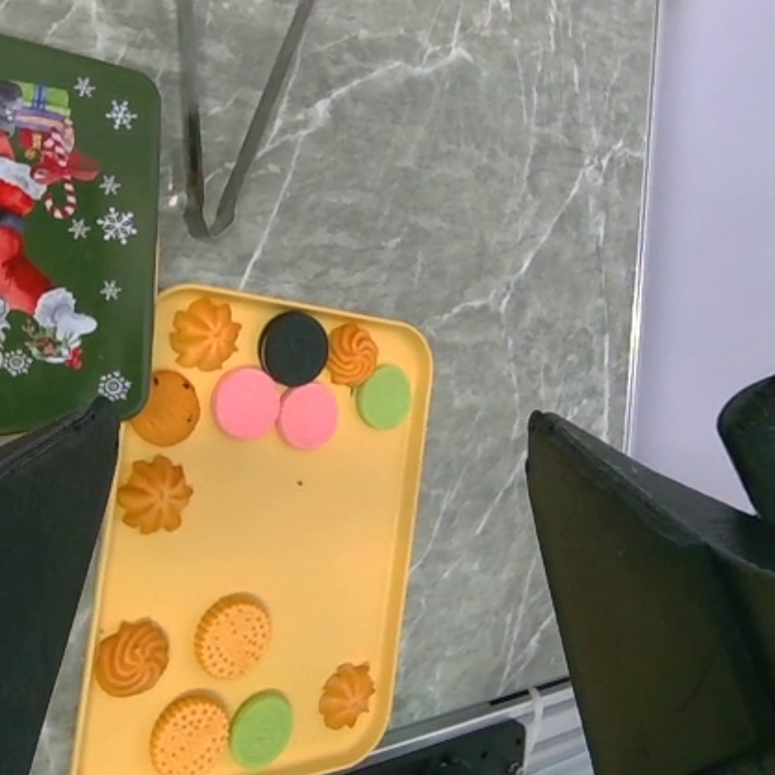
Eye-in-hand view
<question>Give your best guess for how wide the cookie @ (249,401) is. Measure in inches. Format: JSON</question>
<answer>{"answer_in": 1.6}</answer>
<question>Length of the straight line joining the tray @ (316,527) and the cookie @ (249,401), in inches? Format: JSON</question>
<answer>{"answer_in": 4.1}</answer>
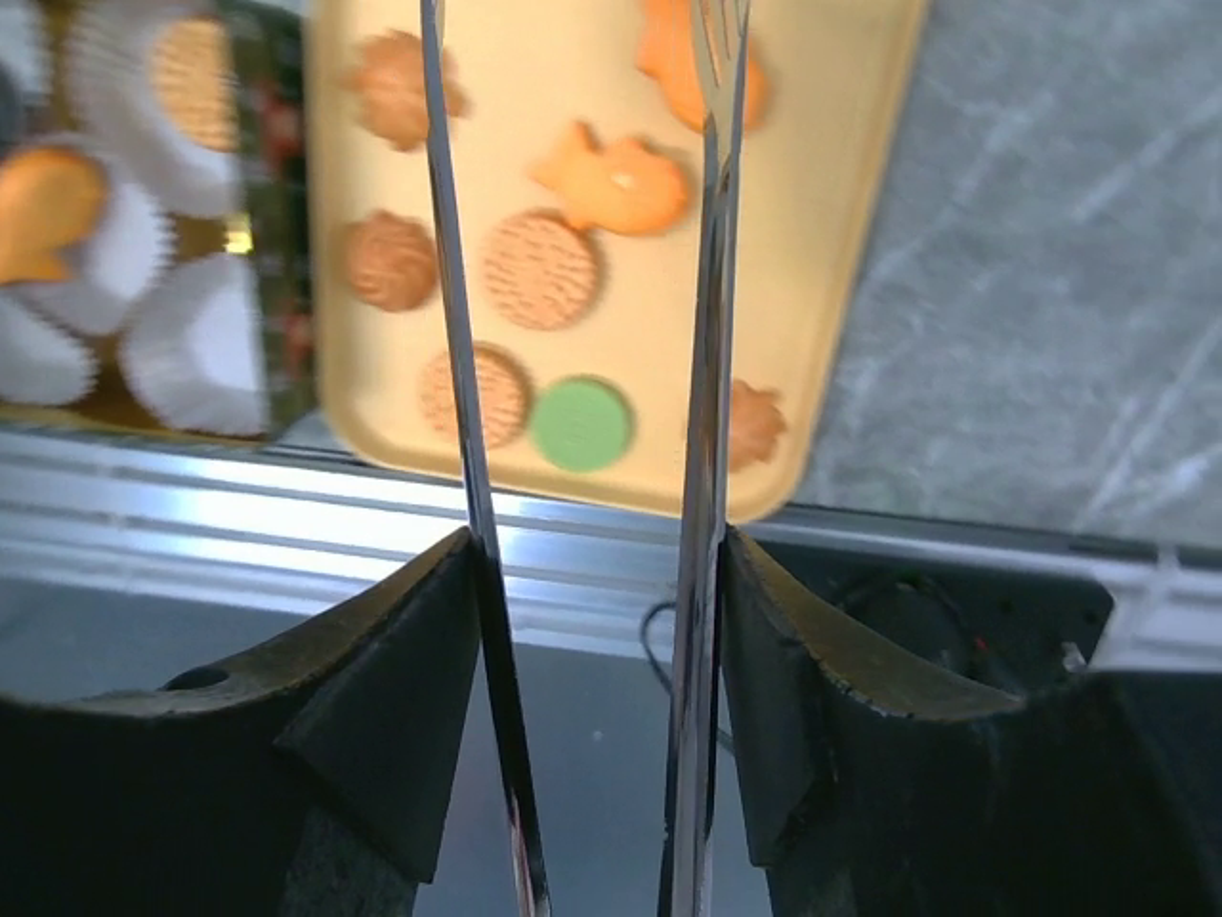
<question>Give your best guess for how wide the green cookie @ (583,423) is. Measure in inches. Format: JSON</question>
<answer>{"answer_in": 1.8}</answer>
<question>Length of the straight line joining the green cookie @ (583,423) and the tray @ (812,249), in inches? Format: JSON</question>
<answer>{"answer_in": 4.8}</answer>
